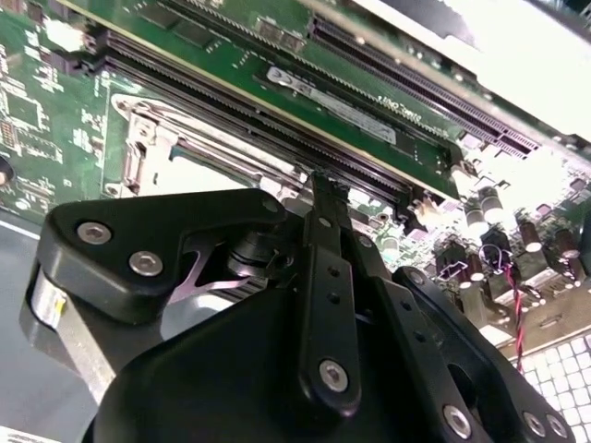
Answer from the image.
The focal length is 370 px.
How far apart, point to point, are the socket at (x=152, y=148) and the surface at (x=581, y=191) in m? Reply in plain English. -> Measured point to point, the socket at (x=152, y=148) and the surface at (x=581, y=191) are 0.179 m apart.
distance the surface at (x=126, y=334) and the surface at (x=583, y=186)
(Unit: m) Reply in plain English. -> A straight line from the surface at (x=126, y=334) to the surface at (x=583, y=186) would be 0.168 m long.
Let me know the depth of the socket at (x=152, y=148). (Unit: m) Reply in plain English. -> Seen from the camera, the socket at (x=152, y=148) lies at a depth of 0.160 m.
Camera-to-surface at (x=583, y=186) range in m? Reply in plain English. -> In camera coordinates, the surface at (x=583, y=186) has a depth of 0.144 m.
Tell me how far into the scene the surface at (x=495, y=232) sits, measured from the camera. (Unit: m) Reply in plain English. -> The surface at (x=495, y=232) is at a depth of 0.166 m.
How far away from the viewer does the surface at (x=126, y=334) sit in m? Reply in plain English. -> Looking through the camera, the surface at (x=126, y=334) is about 0.069 m away.
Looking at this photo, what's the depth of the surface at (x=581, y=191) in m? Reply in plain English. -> Looking through the camera, the surface at (x=581, y=191) is about 0.145 m away.
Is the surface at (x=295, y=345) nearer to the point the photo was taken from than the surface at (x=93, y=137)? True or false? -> true
